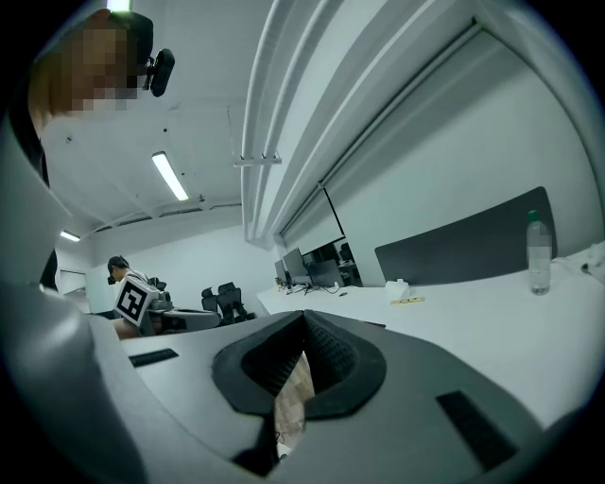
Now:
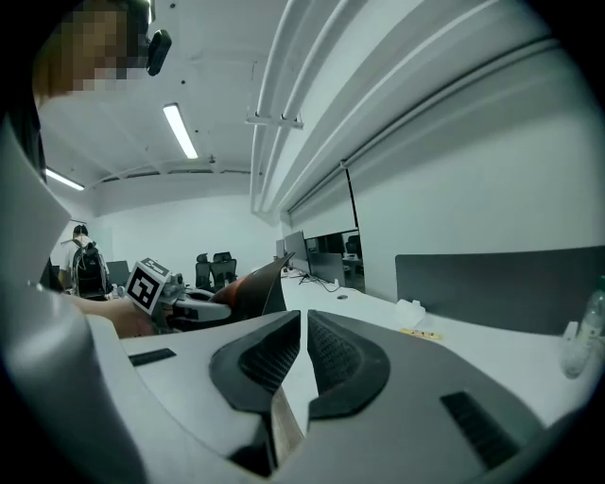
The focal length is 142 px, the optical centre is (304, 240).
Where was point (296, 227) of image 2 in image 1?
[290, 246]
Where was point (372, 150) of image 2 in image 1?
[341, 169]
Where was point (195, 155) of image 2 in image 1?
[185, 197]
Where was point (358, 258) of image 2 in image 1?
[352, 262]
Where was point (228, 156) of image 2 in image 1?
[215, 193]
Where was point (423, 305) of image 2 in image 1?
[405, 281]
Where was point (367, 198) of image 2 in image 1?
[347, 208]
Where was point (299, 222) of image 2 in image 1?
[292, 241]
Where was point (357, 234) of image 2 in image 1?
[346, 241]
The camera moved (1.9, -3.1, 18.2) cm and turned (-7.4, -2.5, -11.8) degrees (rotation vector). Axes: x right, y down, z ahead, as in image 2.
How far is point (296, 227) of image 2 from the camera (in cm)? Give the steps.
In image 1: (290, 246)
Lens distortion: small
Without the rotation = (290, 246) rotated by (7.4, 2.5, 11.8) degrees = (297, 225)
Parallax in y = 225 − 227 = -2 px, too small to triangulate
Depth by eye ≈ 262.2 cm
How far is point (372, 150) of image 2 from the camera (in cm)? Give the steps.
In image 1: (341, 169)
Lens distortion: too large to triangulate
Depth by eye ≈ 87.9 cm
